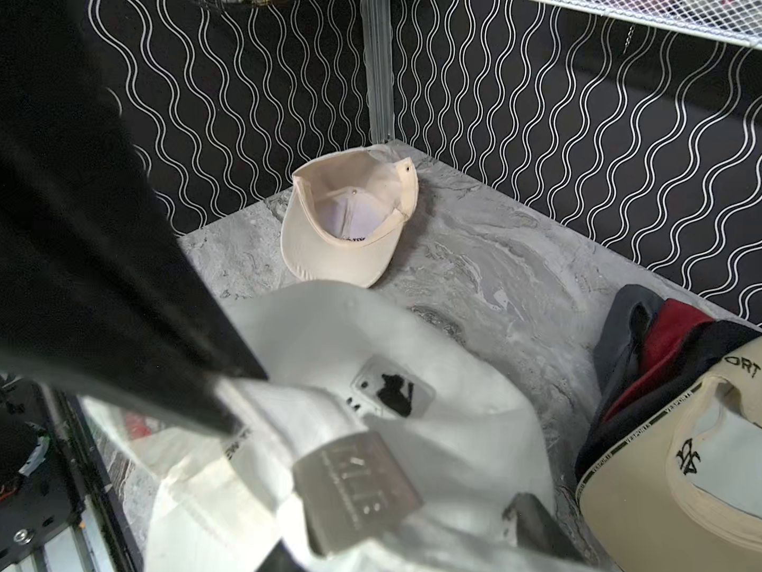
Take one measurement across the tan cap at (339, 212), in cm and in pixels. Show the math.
Actual size ≈ 18.4 cm
Edges: (288, 206), (407, 220)
Apparent size = √((407 − 288)² + (220 − 206)²) = 120 px
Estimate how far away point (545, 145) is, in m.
0.655
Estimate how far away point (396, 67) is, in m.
0.809
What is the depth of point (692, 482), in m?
0.325
